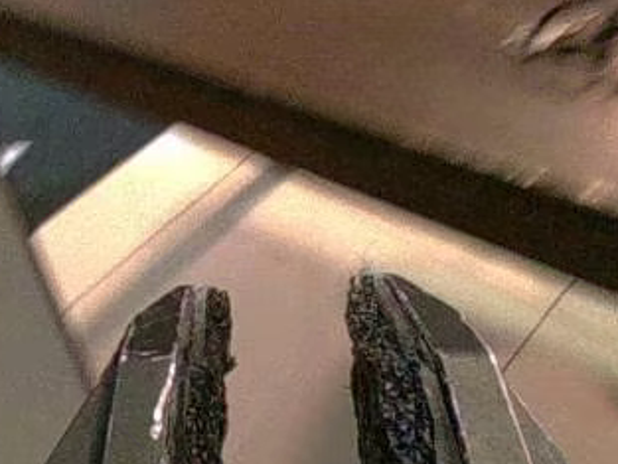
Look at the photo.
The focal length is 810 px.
If I'm looking through this camera, how far away is the surface at (561, 212)?
355 millimeters
Depth order question: does the surface at (504, 113) come after the surface at (464, 338) going away from the camera? Answer yes or no.
yes
Tell me if the surface at (433, 447) is beyond 60 millimeters from the camera. Answer yes or no.
yes
From where the camera stands, is the surface at (581, 68) or the surface at (474, 415) closer?
the surface at (474, 415)
